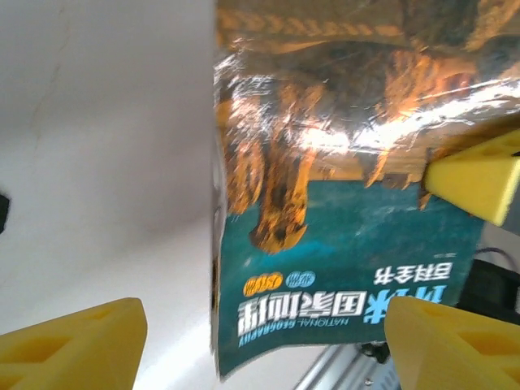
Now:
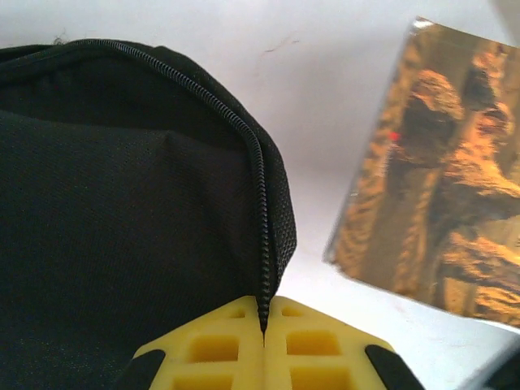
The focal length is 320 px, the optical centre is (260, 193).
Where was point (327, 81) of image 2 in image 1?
[165, 26]
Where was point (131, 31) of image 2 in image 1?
out of view
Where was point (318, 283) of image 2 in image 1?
[174, 265]
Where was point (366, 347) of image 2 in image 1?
on the gripper
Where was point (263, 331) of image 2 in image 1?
on the gripper
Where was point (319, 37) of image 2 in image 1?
out of view
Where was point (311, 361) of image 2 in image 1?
on the gripper
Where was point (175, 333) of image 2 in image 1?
on the gripper
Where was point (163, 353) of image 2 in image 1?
on the gripper
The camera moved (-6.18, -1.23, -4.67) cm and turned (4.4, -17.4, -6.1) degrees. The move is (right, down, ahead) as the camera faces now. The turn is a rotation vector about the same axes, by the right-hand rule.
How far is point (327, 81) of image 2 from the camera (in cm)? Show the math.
Match in image 1: (165, 26)
Lens distortion: small
Corrected for the turn = (165, 26) rotated by (-4.4, 17.4, 6.1) degrees = (282, 58)
Parallax in x = 282 − 327 = -45 px
Pixels from centre = 282 − 260 = 22 px
Depth = (focal length × move right − pixels from centre × move ahead) / parallax = (320 × (-6.18) − 22 × (-4.67)) / (-45) = (-1977.6 − (-102.74)) / (-45) = -1874.86 / (-45) = 41.7 cm
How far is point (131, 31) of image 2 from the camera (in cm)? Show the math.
Match in image 1: out of view, so can't triangulate
Estimated depth ≈ 34.6 cm
